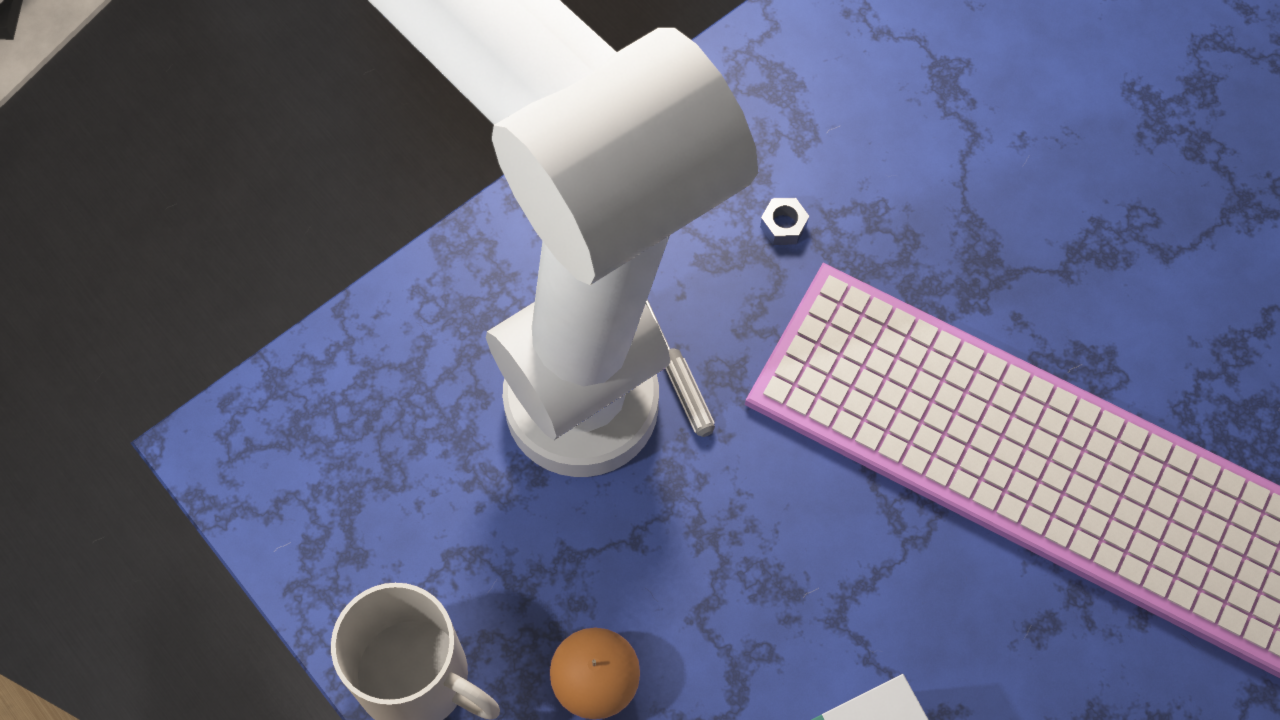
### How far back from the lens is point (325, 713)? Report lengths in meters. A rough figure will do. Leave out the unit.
1.9

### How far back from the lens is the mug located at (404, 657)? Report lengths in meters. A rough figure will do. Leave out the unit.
1.2

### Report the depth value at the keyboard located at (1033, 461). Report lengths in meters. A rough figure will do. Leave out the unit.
1.2

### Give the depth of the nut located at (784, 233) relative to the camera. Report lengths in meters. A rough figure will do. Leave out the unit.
1.3

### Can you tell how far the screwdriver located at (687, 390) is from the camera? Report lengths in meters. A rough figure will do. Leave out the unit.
1.2

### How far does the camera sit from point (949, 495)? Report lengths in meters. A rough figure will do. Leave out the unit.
1.2

